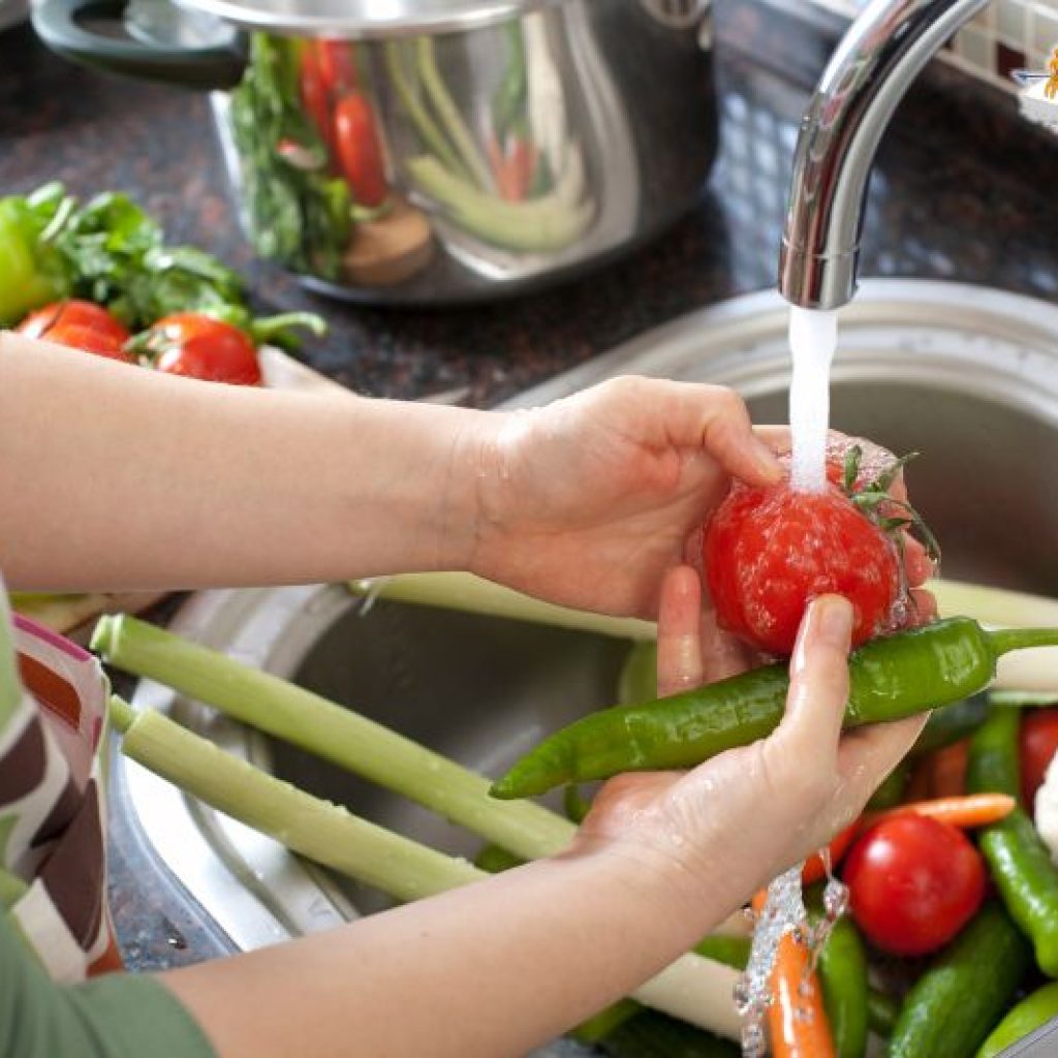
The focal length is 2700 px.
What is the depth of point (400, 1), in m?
1.317
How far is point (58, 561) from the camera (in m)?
1.007
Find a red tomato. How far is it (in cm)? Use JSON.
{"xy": [796, 564], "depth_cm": 100.9}
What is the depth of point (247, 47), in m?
1.277
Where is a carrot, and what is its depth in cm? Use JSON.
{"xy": [953, 809], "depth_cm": 118.3}
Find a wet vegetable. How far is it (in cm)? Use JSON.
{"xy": [913, 883], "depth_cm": 115.8}
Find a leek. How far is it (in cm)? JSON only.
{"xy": [368, 846], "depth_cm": 113.5}
